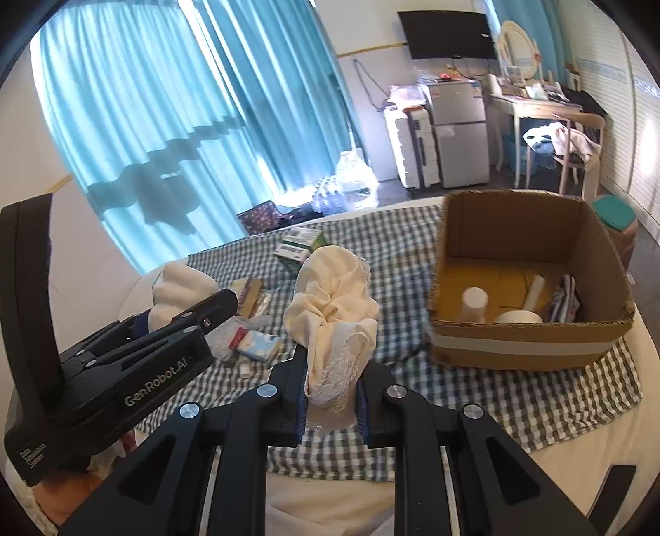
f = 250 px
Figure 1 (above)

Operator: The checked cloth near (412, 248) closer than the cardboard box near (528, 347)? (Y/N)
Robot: N
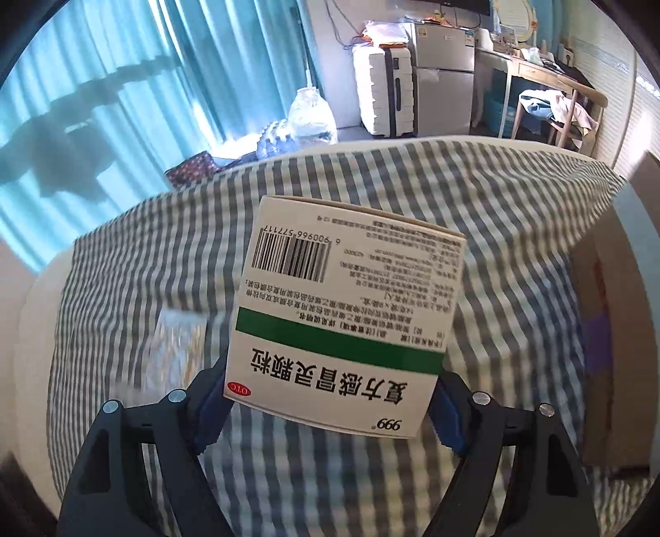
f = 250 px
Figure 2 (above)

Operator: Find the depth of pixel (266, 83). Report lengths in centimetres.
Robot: ~137.7 centimetres
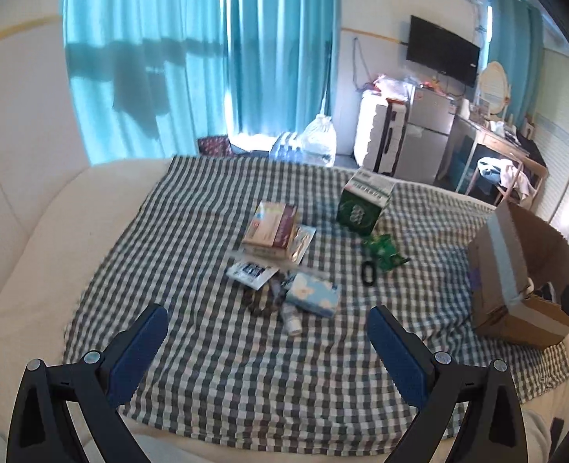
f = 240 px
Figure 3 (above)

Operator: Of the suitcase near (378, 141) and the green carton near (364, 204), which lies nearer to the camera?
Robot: the green carton
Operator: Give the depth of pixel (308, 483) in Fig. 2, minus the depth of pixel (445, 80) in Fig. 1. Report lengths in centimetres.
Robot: -107.2 centimetres
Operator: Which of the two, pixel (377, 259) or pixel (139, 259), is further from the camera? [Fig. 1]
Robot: pixel (139, 259)
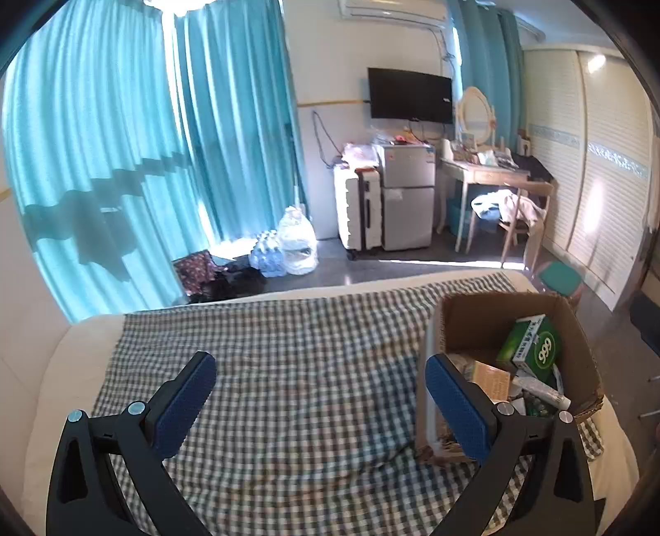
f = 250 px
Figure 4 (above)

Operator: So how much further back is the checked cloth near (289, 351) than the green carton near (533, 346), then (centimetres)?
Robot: ~20.0 centimetres
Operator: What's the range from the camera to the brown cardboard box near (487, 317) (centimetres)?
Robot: ~37.3 centimetres
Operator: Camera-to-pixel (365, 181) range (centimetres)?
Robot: ~161.8 centimetres
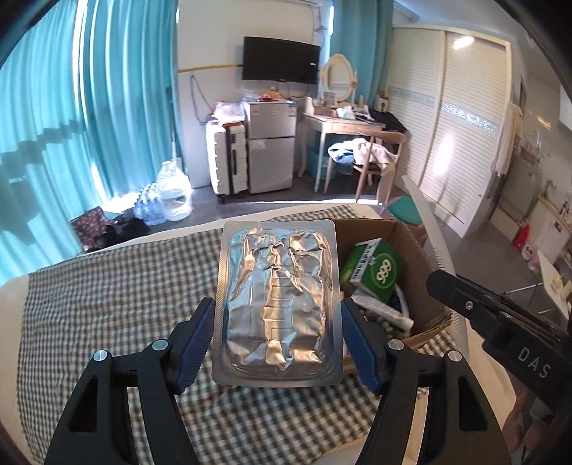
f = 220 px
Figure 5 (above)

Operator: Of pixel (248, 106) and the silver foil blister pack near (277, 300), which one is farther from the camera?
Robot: pixel (248, 106)
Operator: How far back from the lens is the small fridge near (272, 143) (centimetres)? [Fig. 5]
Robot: ~164.2 centimetres
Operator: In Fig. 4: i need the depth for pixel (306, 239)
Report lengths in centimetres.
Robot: ~170.5 centimetres
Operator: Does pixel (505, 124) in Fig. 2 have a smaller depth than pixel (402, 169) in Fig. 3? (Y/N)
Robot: Y
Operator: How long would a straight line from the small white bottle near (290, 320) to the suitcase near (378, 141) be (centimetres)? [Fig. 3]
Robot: ~166.9 centimetres
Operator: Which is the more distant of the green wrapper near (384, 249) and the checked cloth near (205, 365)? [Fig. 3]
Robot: the green wrapper
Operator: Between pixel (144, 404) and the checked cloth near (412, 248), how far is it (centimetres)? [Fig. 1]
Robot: ~49.1 centimetres
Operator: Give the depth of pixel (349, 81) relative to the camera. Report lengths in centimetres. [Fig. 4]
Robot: ~156.3 centimetres
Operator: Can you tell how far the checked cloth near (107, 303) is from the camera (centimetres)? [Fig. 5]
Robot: ~37.3 centimetres
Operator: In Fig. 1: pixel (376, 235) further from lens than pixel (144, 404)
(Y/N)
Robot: Y
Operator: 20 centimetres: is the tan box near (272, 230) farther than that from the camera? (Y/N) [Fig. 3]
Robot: Y
